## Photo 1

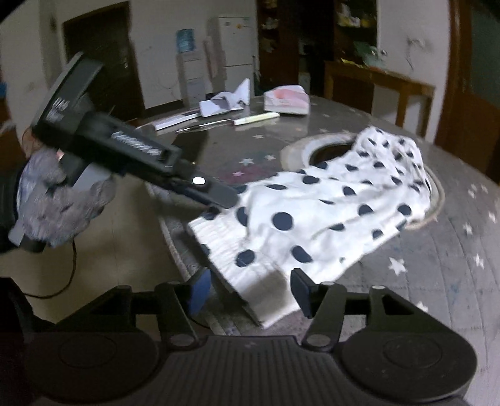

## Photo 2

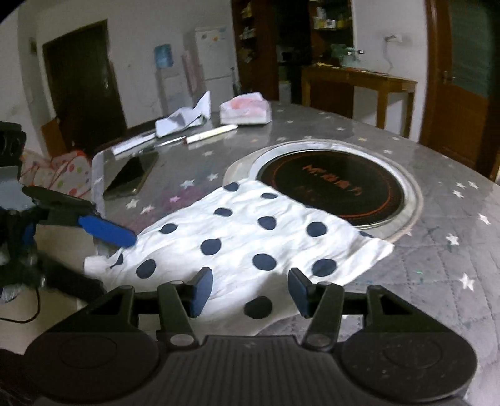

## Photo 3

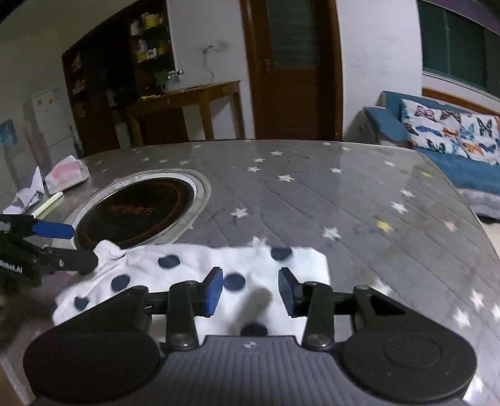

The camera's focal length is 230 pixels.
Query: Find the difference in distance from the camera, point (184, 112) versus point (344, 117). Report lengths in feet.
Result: 1.5
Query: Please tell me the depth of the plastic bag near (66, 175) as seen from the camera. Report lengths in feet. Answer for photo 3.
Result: 1.6
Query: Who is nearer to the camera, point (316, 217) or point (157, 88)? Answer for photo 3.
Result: point (316, 217)
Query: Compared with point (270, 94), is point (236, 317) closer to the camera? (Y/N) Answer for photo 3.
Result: Y
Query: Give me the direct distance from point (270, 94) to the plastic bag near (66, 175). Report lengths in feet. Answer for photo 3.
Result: 7.3
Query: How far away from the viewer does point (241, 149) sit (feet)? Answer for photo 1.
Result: 1.5
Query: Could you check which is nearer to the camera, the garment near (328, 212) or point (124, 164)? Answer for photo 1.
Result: point (124, 164)
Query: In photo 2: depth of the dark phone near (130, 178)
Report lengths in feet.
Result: 1.3
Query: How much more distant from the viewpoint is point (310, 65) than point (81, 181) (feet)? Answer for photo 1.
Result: 10.9
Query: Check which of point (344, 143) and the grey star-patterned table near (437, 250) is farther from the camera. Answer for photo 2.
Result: point (344, 143)
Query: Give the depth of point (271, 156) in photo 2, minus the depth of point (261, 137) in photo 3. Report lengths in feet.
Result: -6.3
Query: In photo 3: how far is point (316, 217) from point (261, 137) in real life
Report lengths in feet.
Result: 7.3
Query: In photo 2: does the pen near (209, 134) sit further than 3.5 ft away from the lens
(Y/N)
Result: N
